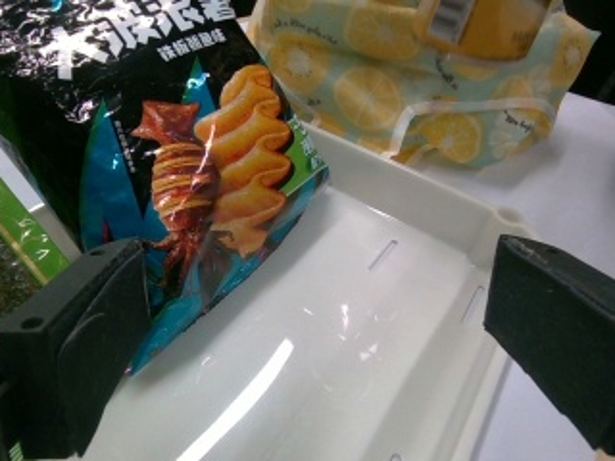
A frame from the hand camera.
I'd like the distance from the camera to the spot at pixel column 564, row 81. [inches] approximately 13.0 inches
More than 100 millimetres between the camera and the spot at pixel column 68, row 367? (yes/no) no
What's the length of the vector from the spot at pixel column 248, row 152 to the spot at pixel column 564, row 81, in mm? approximately 274 millimetres
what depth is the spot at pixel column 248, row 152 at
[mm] approximately 186 millimetres
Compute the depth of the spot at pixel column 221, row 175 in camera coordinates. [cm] approximately 17.5 centimetres
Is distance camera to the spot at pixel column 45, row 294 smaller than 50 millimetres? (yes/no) no
